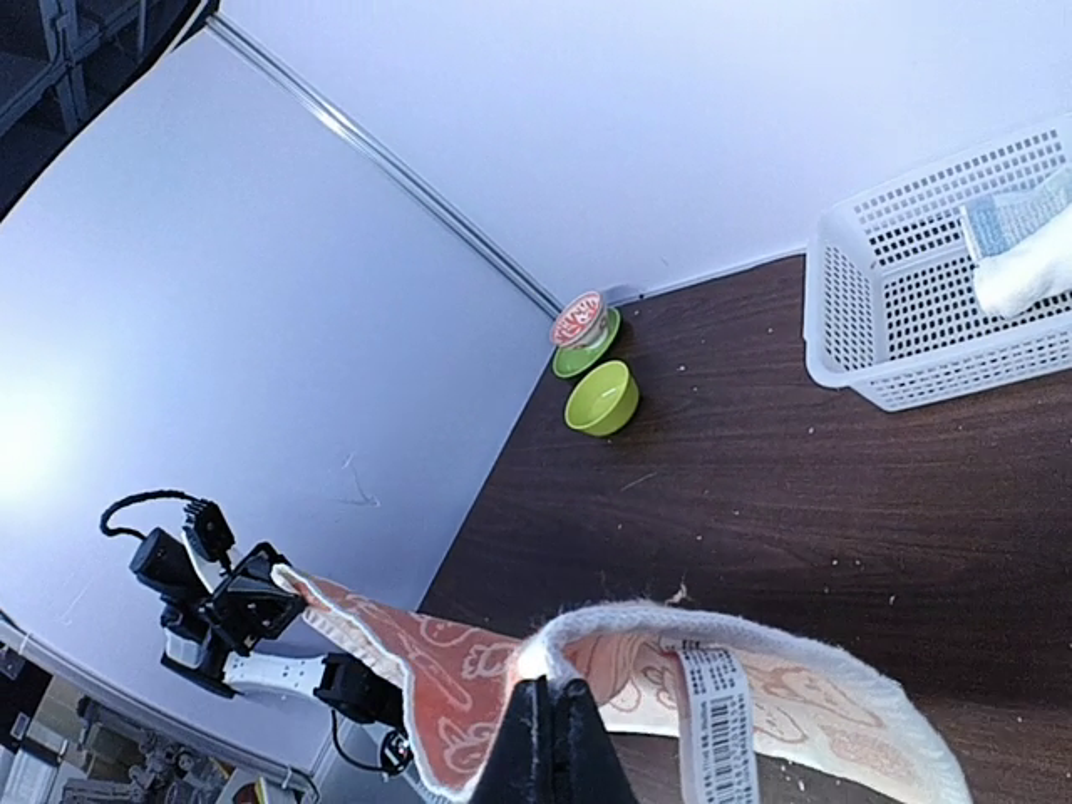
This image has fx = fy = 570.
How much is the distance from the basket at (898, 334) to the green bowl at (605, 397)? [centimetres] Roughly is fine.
41 cm or so.
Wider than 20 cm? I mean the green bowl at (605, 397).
no
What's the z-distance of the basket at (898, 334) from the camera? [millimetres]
That's 501 mm.
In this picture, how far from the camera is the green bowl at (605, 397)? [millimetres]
It's 802 mm away.
